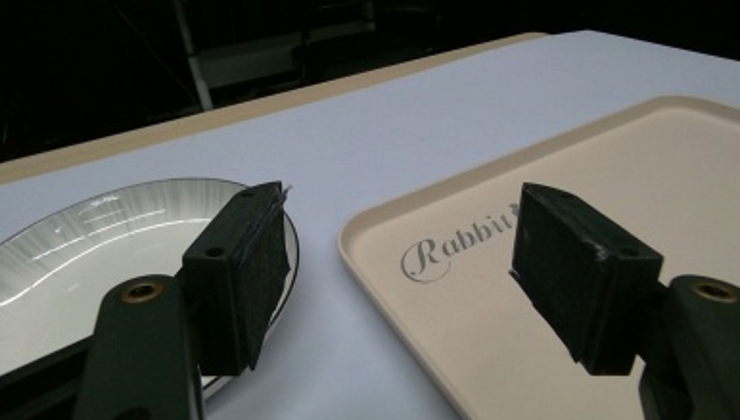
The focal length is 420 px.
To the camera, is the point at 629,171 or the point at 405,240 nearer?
the point at 405,240

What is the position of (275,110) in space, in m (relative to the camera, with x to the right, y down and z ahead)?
(-0.109, -0.115, 0.482)

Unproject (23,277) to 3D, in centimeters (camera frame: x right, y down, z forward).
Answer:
(-19.8, 3.9, 23.8)

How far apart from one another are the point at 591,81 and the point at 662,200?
0.236 meters

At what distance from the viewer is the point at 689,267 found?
0.771 ft

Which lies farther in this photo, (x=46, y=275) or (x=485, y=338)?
(x=46, y=275)

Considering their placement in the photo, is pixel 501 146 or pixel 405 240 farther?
pixel 501 146

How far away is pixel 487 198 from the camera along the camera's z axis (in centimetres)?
29.6

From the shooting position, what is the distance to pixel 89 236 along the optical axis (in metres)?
0.264

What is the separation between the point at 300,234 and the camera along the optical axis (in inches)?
10.90

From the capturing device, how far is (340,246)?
0.247 meters

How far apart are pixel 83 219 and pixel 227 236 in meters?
0.242

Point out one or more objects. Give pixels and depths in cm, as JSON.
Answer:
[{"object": "plate", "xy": [83, 261], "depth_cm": 25.8}]

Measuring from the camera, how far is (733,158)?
12.81 inches

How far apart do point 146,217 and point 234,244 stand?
0.238m

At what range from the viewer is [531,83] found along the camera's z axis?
0.473 metres

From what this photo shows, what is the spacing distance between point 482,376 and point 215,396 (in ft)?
0.397

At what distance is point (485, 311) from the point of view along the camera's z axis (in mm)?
217
